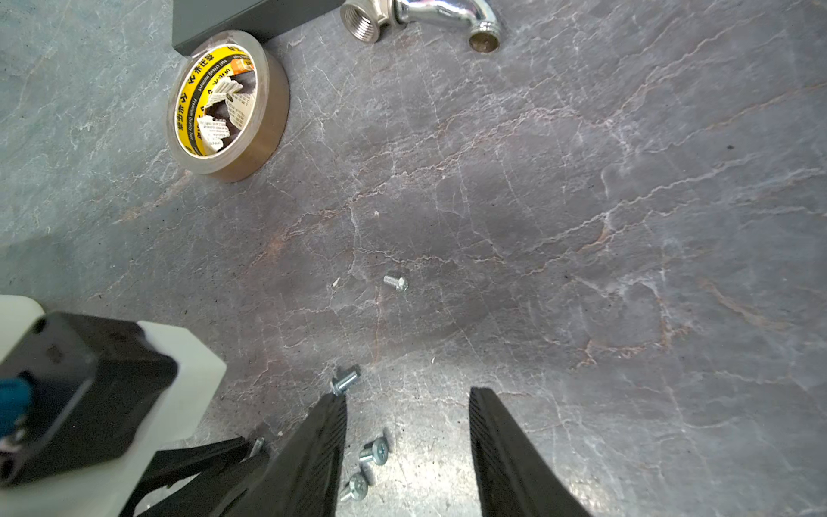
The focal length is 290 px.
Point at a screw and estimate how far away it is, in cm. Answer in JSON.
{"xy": [374, 455], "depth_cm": 15.9}
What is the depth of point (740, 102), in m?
0.129
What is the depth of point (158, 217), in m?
0.245
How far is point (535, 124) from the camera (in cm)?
15.6
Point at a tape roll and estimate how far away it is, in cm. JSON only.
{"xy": [231, 49], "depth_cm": 21.4}
